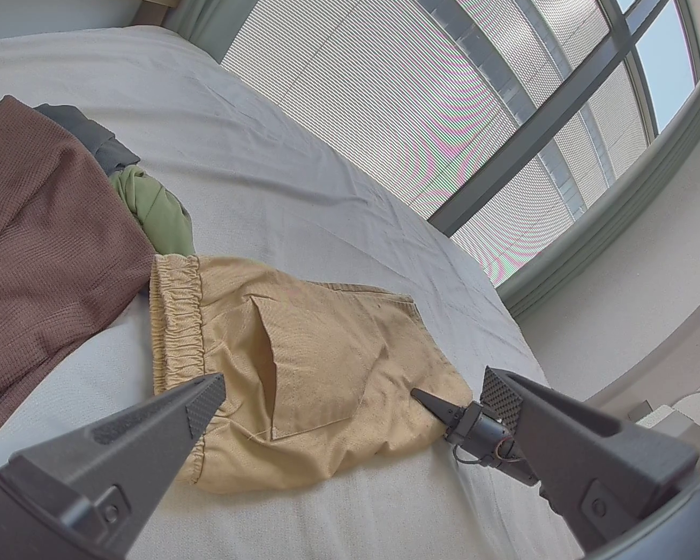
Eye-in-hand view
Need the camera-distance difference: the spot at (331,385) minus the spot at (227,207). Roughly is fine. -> -0.12 meters.
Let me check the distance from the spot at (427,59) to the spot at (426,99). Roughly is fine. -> 0.18 meters.
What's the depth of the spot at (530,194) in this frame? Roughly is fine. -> 1.37 meters.
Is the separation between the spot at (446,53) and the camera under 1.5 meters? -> Yes.
